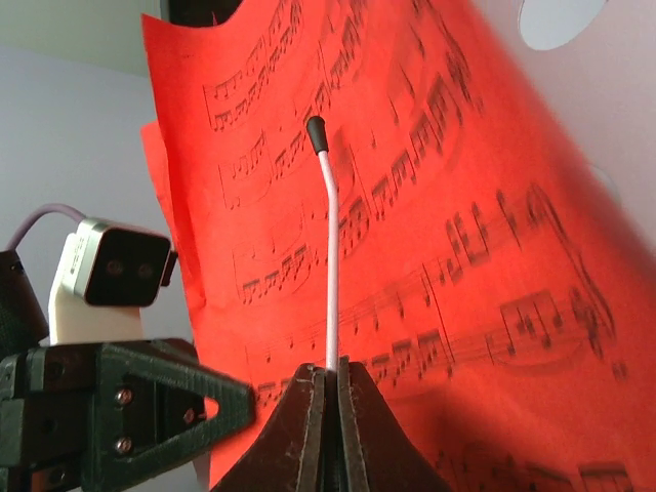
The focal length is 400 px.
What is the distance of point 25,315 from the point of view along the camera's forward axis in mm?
232

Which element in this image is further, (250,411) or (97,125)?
(97,125)

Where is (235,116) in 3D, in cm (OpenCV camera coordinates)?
(-4.5, -6.3, 19.2)

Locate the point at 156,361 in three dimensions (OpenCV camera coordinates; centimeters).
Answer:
(-7.8, 5.1, 17.9)

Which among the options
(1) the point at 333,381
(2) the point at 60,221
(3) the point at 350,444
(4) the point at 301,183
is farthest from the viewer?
(2) the point at 60,221

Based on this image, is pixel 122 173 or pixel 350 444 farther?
pixel 122 173

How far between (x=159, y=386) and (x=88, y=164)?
0.707 metres

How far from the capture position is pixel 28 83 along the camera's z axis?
0.683 meters

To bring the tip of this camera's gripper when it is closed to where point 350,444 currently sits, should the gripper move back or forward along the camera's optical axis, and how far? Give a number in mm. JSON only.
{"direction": "back", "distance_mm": 36}

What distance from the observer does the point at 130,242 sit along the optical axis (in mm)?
209

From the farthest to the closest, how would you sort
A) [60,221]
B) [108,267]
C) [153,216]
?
[153,216], [60,221], [108,267]

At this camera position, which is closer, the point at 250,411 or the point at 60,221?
the point at 250,411

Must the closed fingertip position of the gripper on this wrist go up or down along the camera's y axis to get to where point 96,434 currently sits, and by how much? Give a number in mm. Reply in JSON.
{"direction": "down", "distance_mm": 51}

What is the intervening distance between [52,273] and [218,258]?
670mm

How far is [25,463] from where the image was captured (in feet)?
0.537

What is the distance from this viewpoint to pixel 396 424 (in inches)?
2.52

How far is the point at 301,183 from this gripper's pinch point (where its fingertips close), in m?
0.088

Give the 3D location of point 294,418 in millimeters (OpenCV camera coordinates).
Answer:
(-6, 28, 66)

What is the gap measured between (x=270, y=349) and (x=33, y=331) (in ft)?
0.545

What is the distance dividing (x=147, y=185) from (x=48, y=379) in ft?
2.445

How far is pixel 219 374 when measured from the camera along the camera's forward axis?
0.565 feet

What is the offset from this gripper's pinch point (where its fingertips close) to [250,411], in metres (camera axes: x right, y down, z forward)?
(-0.032, 0.033, 0.066)

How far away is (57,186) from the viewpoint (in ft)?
2.338

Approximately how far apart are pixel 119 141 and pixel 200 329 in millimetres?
751

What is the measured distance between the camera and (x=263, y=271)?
6.74 inches

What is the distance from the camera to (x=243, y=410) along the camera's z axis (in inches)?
6.37

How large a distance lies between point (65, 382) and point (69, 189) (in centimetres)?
68.1
